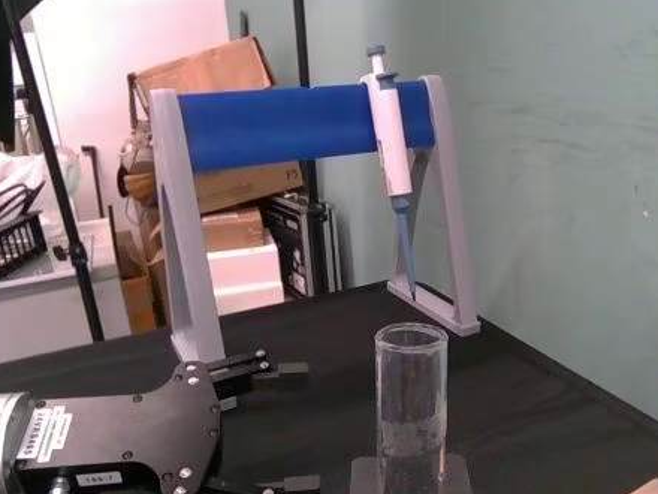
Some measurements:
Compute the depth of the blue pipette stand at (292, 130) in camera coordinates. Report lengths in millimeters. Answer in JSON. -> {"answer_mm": 562}
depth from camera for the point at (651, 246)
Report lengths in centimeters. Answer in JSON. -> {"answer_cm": 76.4}
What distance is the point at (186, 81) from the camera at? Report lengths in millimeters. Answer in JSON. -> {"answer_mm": 1678}
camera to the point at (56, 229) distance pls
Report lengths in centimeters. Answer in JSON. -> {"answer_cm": 132.6}
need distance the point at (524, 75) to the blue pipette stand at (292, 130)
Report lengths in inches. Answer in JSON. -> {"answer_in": 21.0}
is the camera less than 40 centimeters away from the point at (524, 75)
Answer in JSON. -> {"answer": false}
